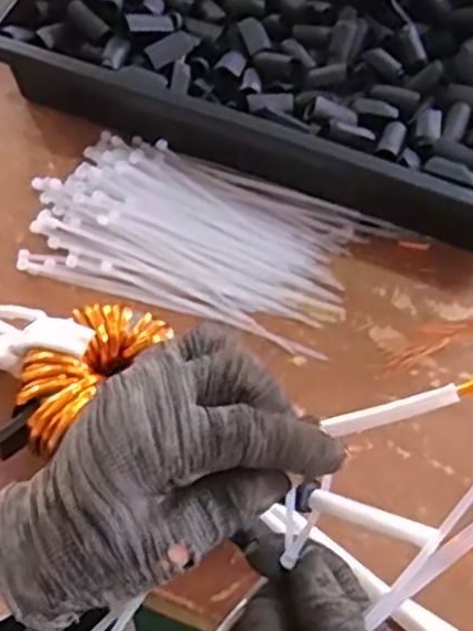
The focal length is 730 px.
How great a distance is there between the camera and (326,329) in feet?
1.454

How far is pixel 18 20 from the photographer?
46.2 centimetres

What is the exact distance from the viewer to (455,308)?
454 millimetres

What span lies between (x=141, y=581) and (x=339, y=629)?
0.261 feet

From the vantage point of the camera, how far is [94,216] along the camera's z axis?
1.494 ft

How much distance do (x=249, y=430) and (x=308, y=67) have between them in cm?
28.9

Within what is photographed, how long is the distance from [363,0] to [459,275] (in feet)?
0.657

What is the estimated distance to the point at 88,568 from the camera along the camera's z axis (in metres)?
0.262

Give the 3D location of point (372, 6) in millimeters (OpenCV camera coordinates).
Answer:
(93, -212, 494)

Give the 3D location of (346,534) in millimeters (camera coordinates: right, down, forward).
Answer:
(58, 115, 391)

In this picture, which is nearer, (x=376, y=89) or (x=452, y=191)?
(x=452, y=191)

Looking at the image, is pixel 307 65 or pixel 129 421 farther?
pixel 307 65

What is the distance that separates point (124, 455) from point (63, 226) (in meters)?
0.236

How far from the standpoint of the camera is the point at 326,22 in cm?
48.8

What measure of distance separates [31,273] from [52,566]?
8.81 inches

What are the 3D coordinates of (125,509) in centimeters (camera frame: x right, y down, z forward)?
(-4.0, 6.9, 26.1)

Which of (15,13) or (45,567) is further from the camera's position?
(15,13)

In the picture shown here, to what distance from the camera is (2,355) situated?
386mm

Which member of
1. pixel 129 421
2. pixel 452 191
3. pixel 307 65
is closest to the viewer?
pixel 129 421

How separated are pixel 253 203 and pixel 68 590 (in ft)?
0.902

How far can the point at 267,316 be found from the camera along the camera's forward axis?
17.56 inches

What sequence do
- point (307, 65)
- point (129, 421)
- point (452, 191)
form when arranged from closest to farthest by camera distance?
point (129, 421) < point (452, 191) < point (307, 65)

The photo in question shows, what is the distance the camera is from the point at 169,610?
36.8cm
